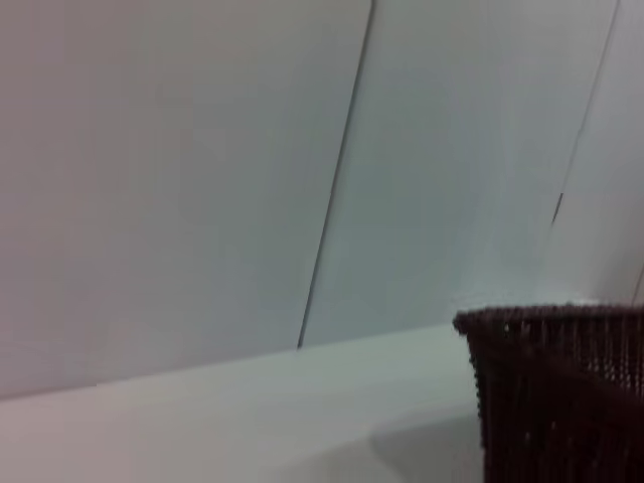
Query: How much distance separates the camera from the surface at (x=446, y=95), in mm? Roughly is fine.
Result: 543 mm
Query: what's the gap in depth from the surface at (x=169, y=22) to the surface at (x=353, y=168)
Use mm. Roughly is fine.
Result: 137 mm
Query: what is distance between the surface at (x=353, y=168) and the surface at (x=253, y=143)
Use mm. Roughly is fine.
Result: 103 mm
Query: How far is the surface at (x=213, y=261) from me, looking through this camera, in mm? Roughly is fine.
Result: 480 mm
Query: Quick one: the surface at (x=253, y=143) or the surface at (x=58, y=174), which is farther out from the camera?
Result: the surface at (x=253, y=143)
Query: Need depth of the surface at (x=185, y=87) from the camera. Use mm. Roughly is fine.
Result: 415 mm
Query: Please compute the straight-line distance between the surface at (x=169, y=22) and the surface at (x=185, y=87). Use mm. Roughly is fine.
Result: 43 mm
